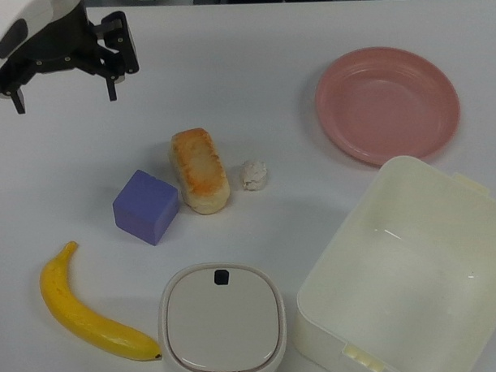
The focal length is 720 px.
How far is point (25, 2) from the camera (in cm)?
52.5
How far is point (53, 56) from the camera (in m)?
0.612
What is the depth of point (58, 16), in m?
0.561
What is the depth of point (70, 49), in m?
0.614
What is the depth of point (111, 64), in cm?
69.3
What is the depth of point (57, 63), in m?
0.663
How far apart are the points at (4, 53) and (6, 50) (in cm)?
0.3
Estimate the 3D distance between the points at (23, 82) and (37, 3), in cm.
14.7
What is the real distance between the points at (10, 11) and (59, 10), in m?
0.045
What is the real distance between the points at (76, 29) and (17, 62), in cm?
8.0
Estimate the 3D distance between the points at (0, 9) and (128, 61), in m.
0.171
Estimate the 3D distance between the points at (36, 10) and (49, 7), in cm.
1.1
